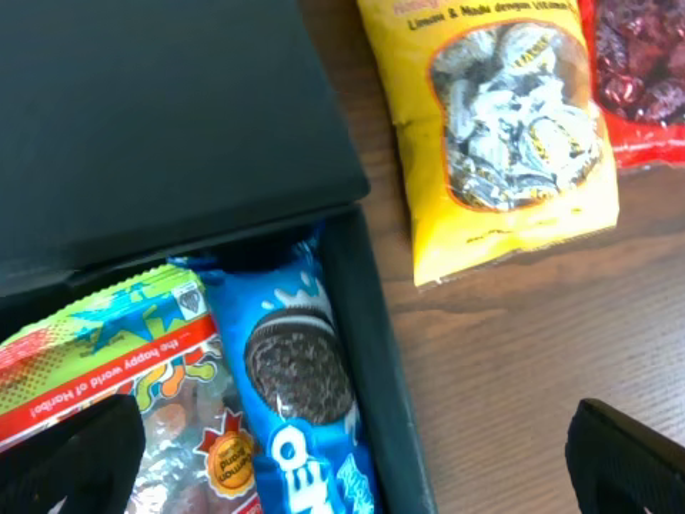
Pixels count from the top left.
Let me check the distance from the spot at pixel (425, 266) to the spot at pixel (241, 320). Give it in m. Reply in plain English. Straight line: 0.079 meters.
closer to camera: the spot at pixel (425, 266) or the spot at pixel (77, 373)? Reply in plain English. The nearer one is the spot at pixel (77, 373).
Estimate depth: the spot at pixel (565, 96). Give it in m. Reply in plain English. Estimated at 0.198 meters.
